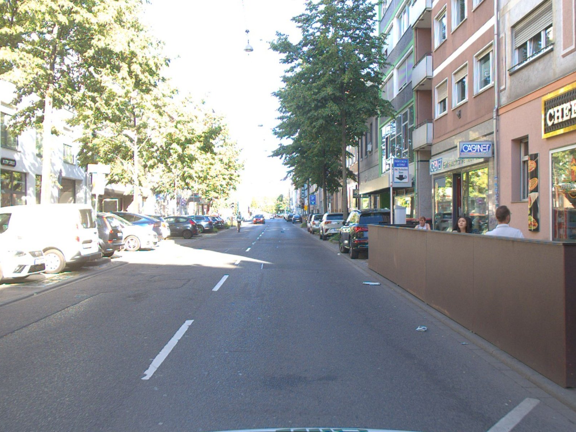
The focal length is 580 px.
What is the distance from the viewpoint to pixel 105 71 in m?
18.6

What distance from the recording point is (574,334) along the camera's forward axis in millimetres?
5212

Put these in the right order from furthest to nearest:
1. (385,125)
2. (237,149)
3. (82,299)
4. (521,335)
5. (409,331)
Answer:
(237,149) → (385,125) → (82,299) → (409,331) → (521,335)

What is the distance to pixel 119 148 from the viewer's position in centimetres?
3283

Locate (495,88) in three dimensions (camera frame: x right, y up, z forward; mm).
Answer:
(6606, 3868, 18464)

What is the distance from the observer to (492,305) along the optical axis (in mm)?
7224

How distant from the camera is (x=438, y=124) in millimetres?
24936

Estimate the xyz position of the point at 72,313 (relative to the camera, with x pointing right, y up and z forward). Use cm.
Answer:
(-342, -147, 927)

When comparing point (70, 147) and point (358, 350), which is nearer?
point (358, 350)

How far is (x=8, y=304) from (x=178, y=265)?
699 cm

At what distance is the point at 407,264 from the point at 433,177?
47.7 ft

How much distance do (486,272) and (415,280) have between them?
12.9 feet

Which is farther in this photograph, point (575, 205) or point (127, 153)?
point (127, 153)

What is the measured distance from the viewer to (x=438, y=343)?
7081 millimetres

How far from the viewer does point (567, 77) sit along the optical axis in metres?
13.7

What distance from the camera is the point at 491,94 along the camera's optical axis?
1875cm

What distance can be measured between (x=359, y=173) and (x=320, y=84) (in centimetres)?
2003

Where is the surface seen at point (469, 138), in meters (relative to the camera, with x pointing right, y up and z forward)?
(6.47, 2.65, 20.70)

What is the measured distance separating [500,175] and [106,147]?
2110cm

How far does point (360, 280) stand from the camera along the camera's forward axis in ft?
44.3

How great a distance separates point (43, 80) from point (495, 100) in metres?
14.6

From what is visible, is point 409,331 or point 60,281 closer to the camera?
point 409,331

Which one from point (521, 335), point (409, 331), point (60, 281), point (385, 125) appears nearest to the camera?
point (521, 335)
